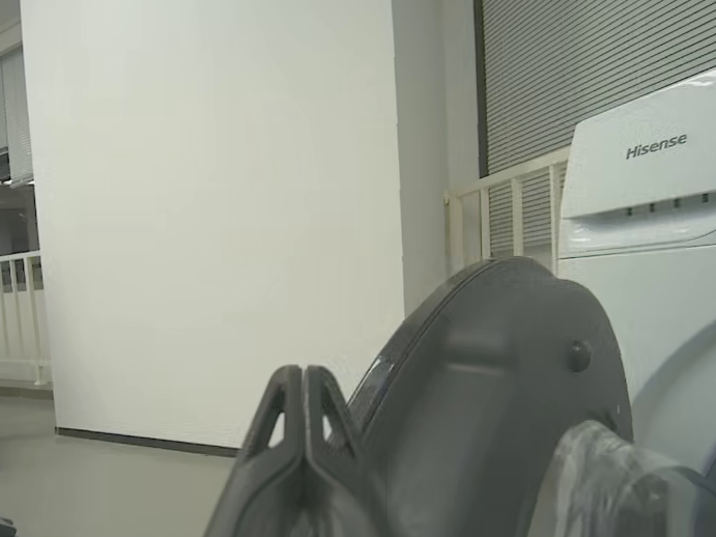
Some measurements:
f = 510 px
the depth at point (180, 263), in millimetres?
1856

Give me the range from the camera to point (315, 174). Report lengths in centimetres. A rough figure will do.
169

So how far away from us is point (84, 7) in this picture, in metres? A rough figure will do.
2.04

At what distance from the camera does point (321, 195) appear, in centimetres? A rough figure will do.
170

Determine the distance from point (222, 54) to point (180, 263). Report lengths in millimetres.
775

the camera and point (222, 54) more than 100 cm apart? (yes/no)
Yes.

